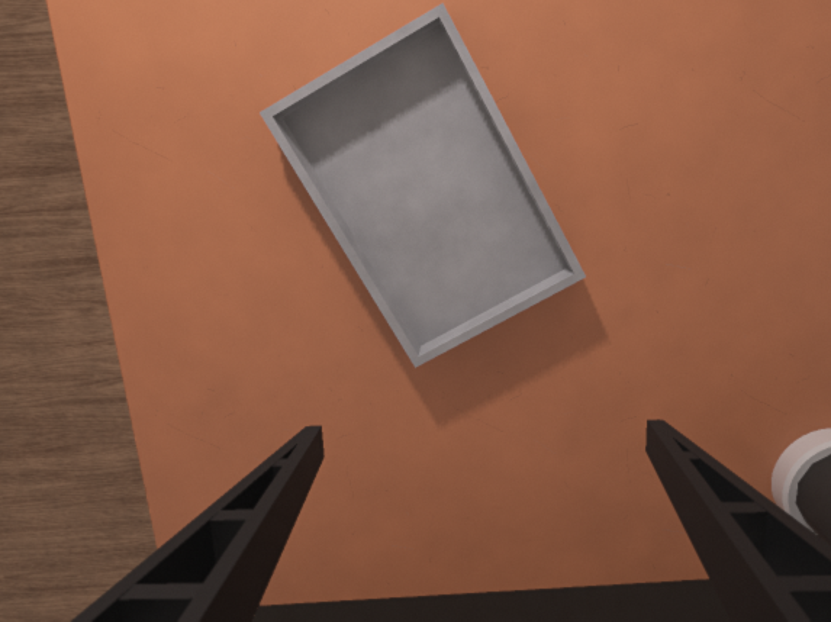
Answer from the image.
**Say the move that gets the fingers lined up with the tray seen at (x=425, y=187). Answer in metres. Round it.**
Left: 0.04 m / up: 0.04 m.

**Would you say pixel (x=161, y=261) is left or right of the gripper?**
Left.

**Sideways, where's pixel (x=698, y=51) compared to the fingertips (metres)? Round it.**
Right: 0.15 m.

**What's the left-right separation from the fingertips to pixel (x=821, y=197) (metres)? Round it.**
Right: 0.25 m.

